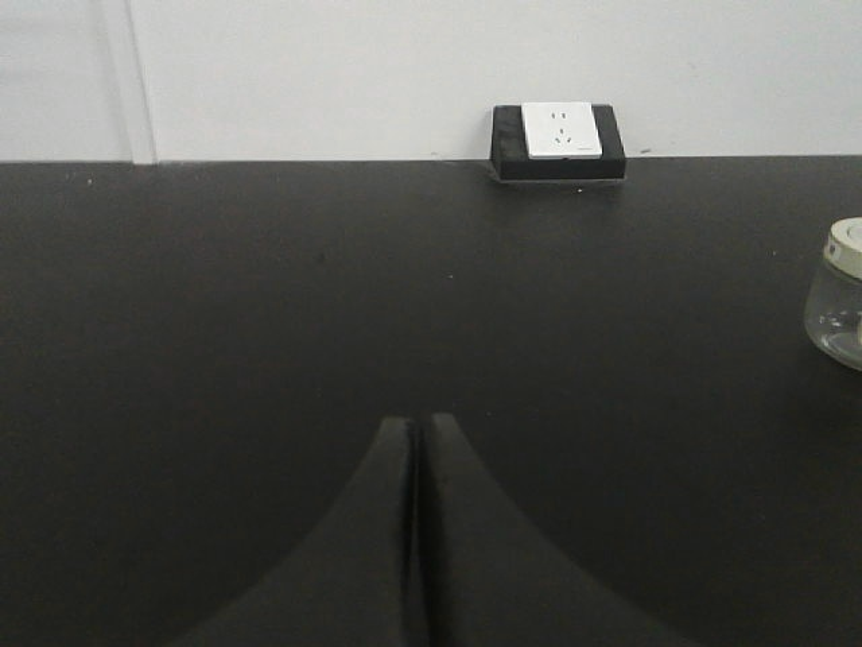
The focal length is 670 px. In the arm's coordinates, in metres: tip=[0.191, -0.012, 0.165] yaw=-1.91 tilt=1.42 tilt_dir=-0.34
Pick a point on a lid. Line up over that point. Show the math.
Lid: pixel (842, 250)
Spot straight below the gripper: below the image
Offset right in the image ≈ 0.265 m
Offset up in the image ≈ 0.274 m
Image right, in the arm's axes = (cos(yaw), sin(yaw)) = (cos(-1.91), sin(-1.91)) = (-0.333, -0.943)
Image up, in the arm's axes = (-sin(yaw), cos(yaw)) = (0.943, -0.333)
Move = offset right × image right + offset up × image up = 0.265 × (-0.333, -0.943) + 0.274 × (0.943, -0.333) = (0.170, -0.341) m
Goal = tip + move = (0.191, -0.012) + (0.170, -0.341) = (0.361, -0.353) m
Distance to move = √(0.170² + (-0.341)²) = 0.381 m
Lined up before moving (within 0.02 m)? 0.381 ≥ 0.02, so no
